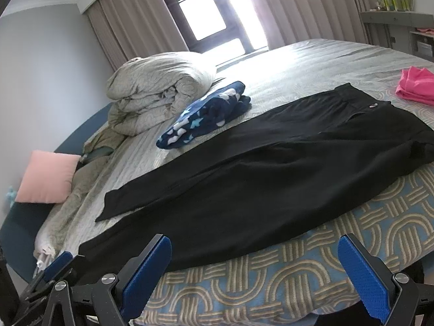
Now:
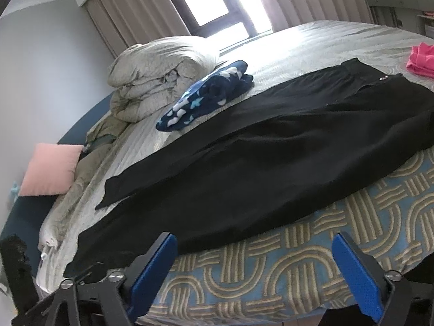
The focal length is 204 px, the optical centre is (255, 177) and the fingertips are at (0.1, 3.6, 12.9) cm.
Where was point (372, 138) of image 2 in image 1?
[359, 166]
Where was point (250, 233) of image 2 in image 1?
[250, 250]
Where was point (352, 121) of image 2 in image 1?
[342, 150]
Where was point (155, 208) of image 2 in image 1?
[159, 225]
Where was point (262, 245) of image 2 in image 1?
[262, 259]
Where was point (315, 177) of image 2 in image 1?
[308, 201]
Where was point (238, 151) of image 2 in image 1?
[238, 175]
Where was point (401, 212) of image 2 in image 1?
[382, 231]
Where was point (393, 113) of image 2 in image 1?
[379, 141]
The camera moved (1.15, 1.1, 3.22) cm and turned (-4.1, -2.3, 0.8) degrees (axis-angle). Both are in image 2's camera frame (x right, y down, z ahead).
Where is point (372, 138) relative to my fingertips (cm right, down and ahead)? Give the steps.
Match in image 1: (359, 166)
Lens distortion: too large to triangulate
Estimated depth ≈ 20.4 cm
Right of the camera ≈ 13.5 cm
Down from the camera ≈ -4.5 cm
From the fingertips = (right, down, depth) − fingertips = (13.5, -4.5, 20.4) − (0.1, 3.6, 12.9) = (13.4, -8.1, 7.5) cm
Would closing now pinch that exact spot? no
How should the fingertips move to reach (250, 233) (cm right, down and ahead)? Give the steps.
Match in image 1: (250, 250)
Lens distortion: small
With the camera's turn undone = (250, 250) rotated by (4.1, 2.3, -0.8) degrees = (259, 234)
Parallax in x = 259 − 250 = 9 px, too small to triangulate
Estimated depth ≈ 20.0 cm
Right of the camera = (x − centre x) × depth ÷ focal length = (250 − 255) × 20.0 ÷ 204 = -0.5 cm
Down from the camera = (y − centre y) × depth ÷ focal length = (233 − 177) × 20.0 ÷ 204 = 5.5 cm
From the fingertips = (right, down, depth) − fingertips = (-0.5, 5.5, 20.0) − (0.1, 3.6, 12.9) = (-0.6, 1.9, 7.1) cm
Would closing now pinch that exact spot? no
